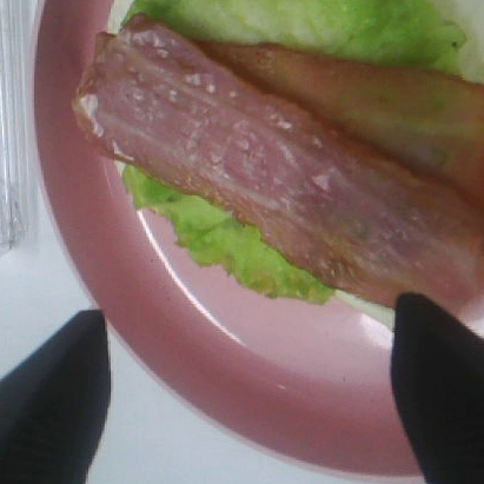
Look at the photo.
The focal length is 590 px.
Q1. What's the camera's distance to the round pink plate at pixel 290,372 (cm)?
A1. 22 cm

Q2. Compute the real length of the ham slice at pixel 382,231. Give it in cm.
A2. 13 cm

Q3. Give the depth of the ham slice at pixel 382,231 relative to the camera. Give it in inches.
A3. 6 in

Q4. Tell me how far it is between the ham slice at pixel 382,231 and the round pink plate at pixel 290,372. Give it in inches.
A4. 3 in

